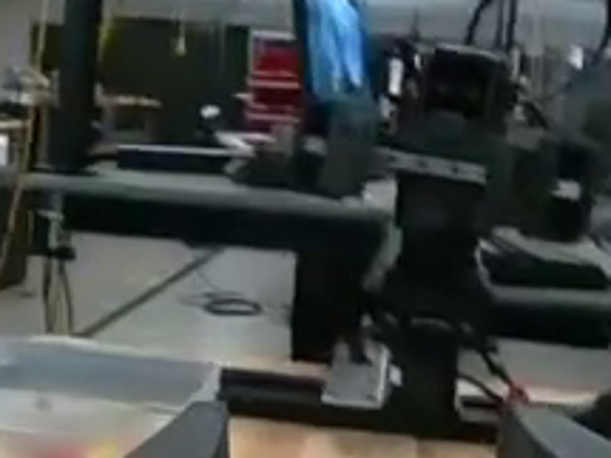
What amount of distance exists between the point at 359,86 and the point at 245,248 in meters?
0.252

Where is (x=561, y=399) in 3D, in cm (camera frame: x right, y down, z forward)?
(23.4, 15.8, 84.5)

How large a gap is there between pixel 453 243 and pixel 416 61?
0.529 ft

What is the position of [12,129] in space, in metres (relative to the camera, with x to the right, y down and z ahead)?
(-1.559, -0.524, 4.890)

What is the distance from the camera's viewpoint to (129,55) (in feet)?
15.507

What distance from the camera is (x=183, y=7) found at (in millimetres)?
4688

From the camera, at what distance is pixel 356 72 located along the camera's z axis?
3.892ft

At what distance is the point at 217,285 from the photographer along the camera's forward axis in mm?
4368

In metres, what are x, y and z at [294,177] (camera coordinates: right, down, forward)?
(-0.017, -0.067, 1.248)

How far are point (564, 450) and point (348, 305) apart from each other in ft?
3.398

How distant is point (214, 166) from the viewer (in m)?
1.327

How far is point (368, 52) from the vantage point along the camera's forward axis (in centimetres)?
126.2

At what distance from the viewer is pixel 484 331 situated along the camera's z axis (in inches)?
29.47

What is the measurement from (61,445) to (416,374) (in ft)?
1.002

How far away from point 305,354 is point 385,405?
375 millimetres

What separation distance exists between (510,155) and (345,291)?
58.1cm

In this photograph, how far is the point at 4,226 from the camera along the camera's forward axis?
4.524m

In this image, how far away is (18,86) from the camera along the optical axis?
198.66 inches
